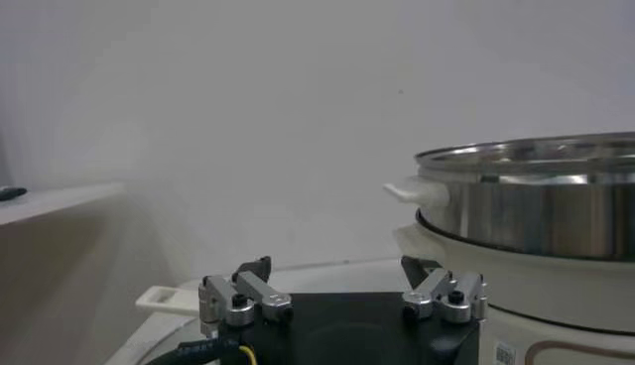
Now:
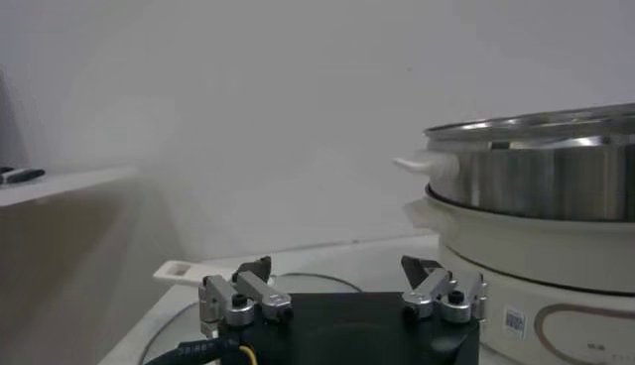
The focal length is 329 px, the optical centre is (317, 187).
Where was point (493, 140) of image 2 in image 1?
[483, 173]
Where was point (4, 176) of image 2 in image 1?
out of view
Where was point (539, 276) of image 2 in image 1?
[529, 311]
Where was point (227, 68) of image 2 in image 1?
[219, 87]
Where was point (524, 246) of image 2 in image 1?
[514, 280]
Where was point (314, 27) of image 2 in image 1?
[306, 48]
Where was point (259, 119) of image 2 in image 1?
[250, 138]
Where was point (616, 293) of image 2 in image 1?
[606, 331]
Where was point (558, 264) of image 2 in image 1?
[548, 300]
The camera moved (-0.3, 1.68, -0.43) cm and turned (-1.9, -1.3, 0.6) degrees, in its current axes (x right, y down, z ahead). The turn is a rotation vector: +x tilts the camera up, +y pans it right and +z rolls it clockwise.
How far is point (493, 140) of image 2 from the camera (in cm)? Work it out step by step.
In image 1: (483, 173)
Lens distortion: small
Corrected for the turn = (483, 173) rotated by (1.9, 1.3, -0.6) degrees = (493, 160)
Disparity in y = 160 − 140 = 20 px
Pixels from centre = 160 − 187 = -27 px
Depth = (focal length × move down − pixels from centre × move ahead) ÷ disparity = (329 × 1.68 − (-27) × (-0.43)) ÷ 20 = (552.72 − 11.61) ÷ 20 = 541.11 ÷ 20 = 27.1 cm
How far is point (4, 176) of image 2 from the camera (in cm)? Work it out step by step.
In image 1: out of view, so can't triangulate
Depth by eye ≈ 49.9 cm
